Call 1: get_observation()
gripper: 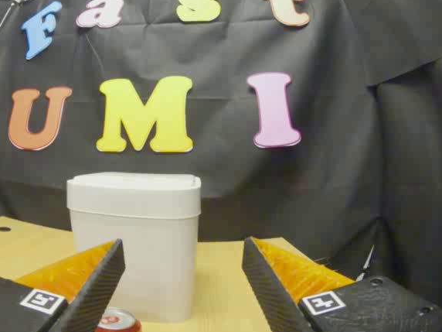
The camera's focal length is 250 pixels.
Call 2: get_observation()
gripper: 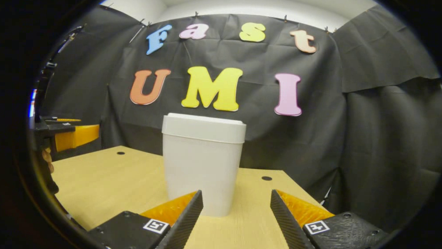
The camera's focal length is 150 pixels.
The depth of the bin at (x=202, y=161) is 30.8 centimeters.
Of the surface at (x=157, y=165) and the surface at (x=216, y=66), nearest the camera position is the surface at (x=157, y=165).
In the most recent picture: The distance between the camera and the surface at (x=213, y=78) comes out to 83.0 centimeters.
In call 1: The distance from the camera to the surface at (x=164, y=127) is 82.1 centimeters.
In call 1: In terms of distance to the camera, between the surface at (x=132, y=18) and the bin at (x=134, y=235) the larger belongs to the surface at (x=132, y=18).
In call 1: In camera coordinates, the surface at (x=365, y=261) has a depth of 82.9 centimeters.
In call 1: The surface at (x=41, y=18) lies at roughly 79.5 centimeters from the camera.
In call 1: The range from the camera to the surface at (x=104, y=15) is 82.7 centimeters.
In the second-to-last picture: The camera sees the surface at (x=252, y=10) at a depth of 84.8 centimeters.
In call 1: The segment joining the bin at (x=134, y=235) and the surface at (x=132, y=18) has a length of 101.0 centimeters.
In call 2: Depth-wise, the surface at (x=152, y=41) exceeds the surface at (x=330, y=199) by 33.5 centimeters.
